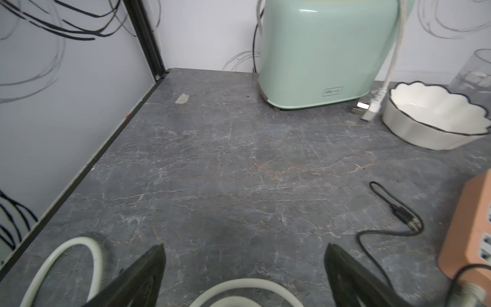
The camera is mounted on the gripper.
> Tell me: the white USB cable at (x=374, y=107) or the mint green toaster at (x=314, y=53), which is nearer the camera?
the mint green toaster
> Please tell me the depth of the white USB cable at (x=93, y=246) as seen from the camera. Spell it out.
seven inches
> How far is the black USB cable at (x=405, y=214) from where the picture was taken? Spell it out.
eight inches
